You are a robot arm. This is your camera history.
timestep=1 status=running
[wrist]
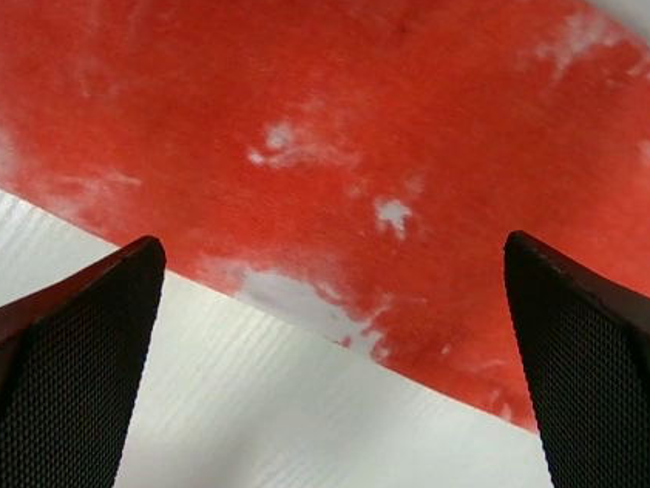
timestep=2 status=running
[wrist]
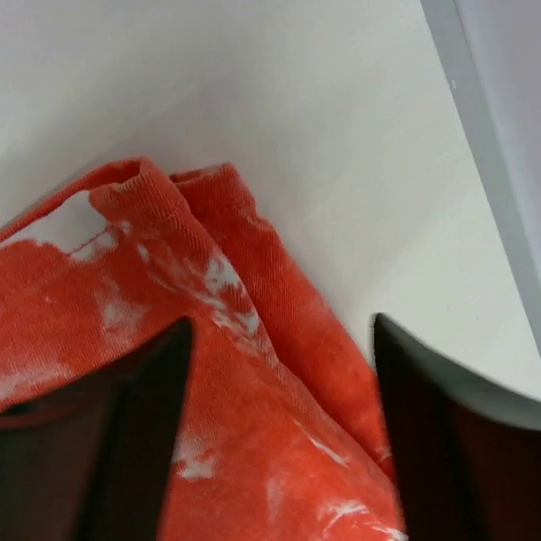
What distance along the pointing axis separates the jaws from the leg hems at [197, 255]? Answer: 1.3 cm
